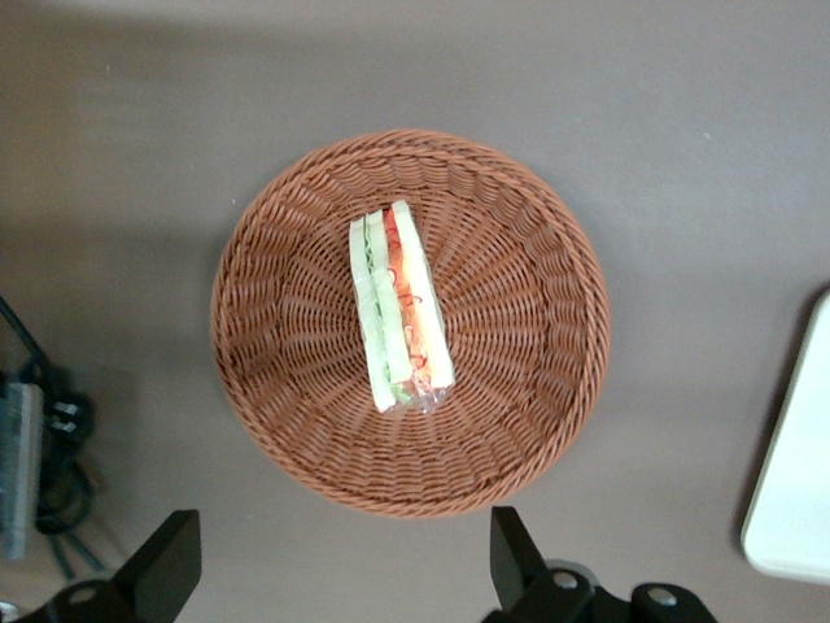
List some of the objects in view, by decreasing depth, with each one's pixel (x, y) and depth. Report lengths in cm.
- white plastic tray: [786, 530], 43.8 cm
- brown wicker basket: [519, 283], 39.4 cm
- wrapped sandwich: [407, 354], 30.4 cm

